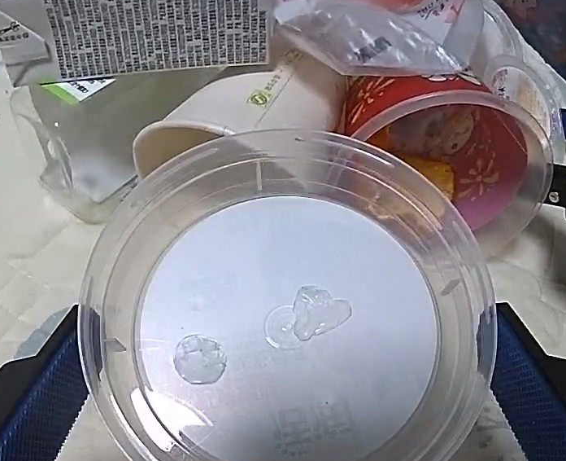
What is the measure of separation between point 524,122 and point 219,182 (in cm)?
11.1

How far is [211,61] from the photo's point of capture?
17.9 cm

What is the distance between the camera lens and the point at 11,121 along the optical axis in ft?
0.764

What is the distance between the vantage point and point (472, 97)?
5.95 inches

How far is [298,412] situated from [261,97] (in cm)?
11.4

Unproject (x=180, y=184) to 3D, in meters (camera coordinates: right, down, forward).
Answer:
(-0.025, -0.011, 0.119)

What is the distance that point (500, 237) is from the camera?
0.723 feet

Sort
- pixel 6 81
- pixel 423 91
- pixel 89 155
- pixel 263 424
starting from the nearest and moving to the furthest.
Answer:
1. pixel 263 424
2. pixel 423 91
3. pixel 89 155
4. pixel 6 81

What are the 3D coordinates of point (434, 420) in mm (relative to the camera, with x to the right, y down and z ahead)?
(33, 43, 102)

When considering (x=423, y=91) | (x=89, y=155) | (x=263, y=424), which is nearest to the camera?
(x=263, y=424)

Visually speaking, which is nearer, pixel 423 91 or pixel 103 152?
pixel 423 91

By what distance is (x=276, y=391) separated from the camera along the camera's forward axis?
103 mm

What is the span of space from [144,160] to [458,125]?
135mm

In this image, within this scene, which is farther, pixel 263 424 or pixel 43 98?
pixel 43 98

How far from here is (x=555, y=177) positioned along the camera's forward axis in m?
0.194

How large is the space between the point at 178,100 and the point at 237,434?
13.8 cm

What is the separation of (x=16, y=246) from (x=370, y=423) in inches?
6.47

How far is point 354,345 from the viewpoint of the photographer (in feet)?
0.349

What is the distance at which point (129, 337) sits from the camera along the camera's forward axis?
0.108 metres

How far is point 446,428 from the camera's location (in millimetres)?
101

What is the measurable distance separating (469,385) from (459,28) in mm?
165

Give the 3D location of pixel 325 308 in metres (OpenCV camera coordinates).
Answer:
(0.009, 0.017, 0.109)

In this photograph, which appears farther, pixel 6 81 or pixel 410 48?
pixel 6 81
